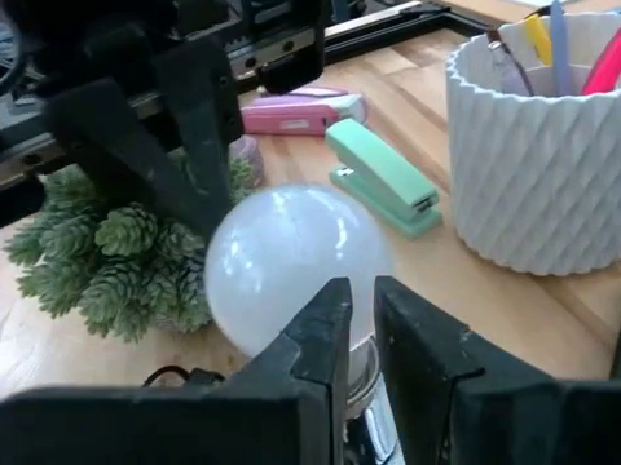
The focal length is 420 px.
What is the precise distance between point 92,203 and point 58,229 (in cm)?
2.0

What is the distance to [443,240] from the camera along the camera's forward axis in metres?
0.30

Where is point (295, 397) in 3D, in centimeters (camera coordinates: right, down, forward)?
(-0.1, 1.4, 3.6)

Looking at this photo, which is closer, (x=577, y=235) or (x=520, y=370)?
(x=520, y=370)

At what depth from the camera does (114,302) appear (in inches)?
7.78

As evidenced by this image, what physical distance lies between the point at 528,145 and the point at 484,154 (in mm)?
25

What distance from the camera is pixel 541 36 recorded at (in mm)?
245

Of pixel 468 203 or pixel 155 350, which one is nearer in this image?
pixel 468 203

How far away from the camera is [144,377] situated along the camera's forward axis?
0.27 metres

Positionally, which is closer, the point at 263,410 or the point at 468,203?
the point at 263,410

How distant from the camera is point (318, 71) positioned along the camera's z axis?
0.22 metres

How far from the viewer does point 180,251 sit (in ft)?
0.70

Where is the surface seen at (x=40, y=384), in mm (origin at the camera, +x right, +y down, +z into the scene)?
(-181, 102, 288)

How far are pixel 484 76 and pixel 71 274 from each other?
25.0 cm

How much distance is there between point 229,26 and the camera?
0.18 m

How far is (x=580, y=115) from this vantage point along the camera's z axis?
0.18m

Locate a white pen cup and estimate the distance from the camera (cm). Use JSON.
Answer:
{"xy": [563, 142], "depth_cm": 19.0}

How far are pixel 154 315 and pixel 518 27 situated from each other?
270 mm
